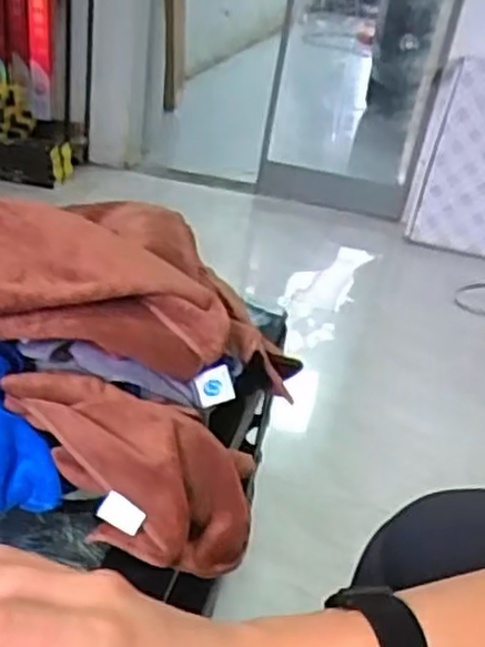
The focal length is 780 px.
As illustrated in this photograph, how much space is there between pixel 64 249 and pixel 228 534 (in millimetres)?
263

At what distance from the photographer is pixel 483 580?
1.186 ft

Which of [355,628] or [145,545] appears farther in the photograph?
[145,545]

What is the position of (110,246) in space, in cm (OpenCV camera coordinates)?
(-10.7, -6.0, 63.7)

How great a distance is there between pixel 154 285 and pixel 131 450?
0.445 feet

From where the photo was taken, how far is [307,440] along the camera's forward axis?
1.67 metres

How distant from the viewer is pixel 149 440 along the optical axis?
0.58 meters

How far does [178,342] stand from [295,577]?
705 mm

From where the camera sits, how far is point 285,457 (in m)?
1.63

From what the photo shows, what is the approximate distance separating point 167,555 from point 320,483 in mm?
1079

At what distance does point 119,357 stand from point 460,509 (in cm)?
28.8

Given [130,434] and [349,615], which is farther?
[130,434]

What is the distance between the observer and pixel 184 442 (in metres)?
0.59

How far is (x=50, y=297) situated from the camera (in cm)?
59.3

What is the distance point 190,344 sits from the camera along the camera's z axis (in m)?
0.66

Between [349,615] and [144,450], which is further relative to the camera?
[144,450]

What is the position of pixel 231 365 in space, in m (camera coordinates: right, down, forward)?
(-0.011, 0.039, 0.707)

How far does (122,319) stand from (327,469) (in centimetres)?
109.3

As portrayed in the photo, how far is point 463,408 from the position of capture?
1.96 metres

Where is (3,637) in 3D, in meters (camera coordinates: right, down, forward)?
(-0.078, 0.103, 0.238)

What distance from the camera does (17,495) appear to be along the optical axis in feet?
1.95
